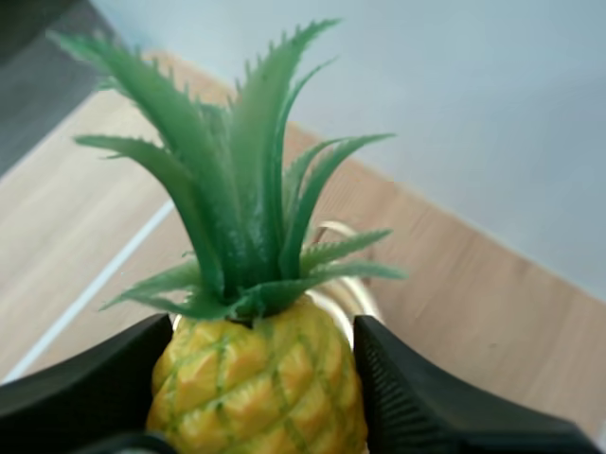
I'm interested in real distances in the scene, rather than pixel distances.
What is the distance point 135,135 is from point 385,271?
35.6 cm

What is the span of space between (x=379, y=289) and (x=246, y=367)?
280 mm

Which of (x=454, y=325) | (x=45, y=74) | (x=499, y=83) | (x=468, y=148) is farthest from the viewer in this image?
(x=45, y=74)

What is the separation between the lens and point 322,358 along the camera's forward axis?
9.1 cm

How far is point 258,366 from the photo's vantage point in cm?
8.5

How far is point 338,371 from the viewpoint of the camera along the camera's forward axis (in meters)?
0.093

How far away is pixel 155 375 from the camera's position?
0.322 ft

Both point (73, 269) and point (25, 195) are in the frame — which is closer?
point (73, 269)

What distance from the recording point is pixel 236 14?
1.121 feet

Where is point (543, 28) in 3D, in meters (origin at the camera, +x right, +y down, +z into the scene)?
(0.113, -0.096, 0.173)

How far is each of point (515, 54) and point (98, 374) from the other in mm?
230

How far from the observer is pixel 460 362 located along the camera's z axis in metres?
0.314

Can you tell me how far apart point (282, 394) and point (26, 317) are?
43.7 centimetres

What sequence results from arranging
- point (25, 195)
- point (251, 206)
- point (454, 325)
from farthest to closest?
point (25, 195) → point (454, 325) → point (251, 206)

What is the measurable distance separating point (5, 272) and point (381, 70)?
0.463 metres

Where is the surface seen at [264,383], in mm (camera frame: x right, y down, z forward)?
(-9, 35, 83)

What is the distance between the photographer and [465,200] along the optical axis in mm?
343

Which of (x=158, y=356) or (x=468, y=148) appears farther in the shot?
(x=468, y=148)

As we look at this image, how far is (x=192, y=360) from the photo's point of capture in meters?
0.088

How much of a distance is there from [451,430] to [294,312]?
1.99 inches

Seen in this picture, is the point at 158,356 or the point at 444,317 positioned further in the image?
the point at 444,317

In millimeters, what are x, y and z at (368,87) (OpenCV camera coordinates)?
(52, -118, 300)

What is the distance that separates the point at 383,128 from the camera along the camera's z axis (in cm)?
33.5
